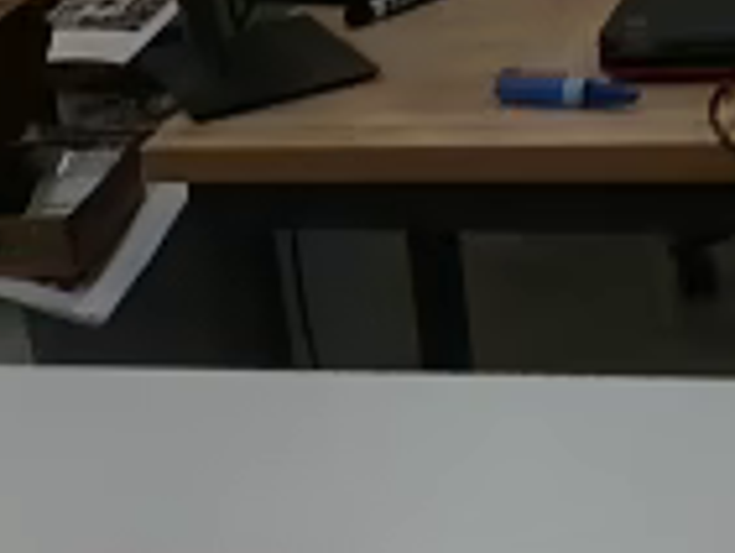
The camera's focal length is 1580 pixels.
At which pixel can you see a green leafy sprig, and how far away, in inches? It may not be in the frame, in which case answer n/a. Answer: n/a
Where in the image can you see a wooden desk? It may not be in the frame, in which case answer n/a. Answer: (607, 112)
